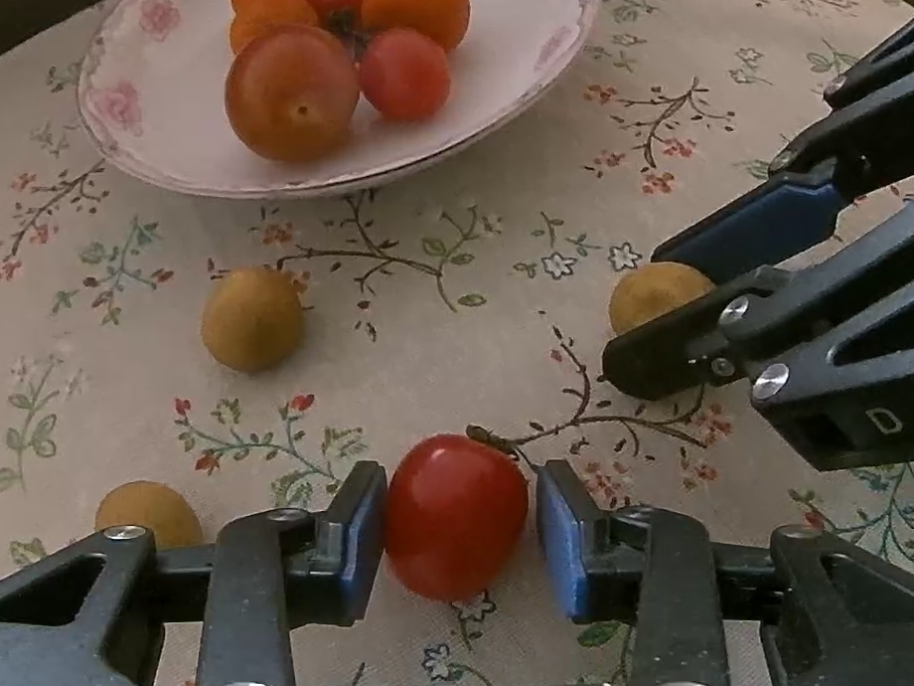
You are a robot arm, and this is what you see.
> I'm wondering how far the pink-flowered plate near (170,69) is from the tan longan near (654,296).
a. 0.112 m b. 0.169 m
b. 0.169 m
> Of the two, the red tomato and the tan longan, which one is farther back?
a. the tan longan b. the red tomato
a. the tan longan
> How wide do my fingers need to spread to hold the red tomato?
a. 0.024 m b. 0.013 m c. 0.045 m
a. 0.024 m
> I want to know how far the pink-flowered plate is from the camera.
a. 0.220 m b. 0.132 m
a. 0.220 m
